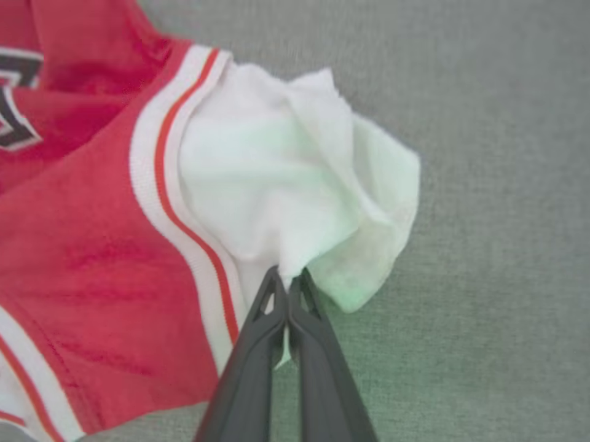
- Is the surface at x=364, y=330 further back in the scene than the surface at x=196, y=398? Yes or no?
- Yes.
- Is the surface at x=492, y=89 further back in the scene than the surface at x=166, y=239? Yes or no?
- Yes.
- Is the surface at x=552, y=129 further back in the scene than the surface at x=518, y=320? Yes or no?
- Yes.
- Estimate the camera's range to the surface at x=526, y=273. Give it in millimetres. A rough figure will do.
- 149 mm.
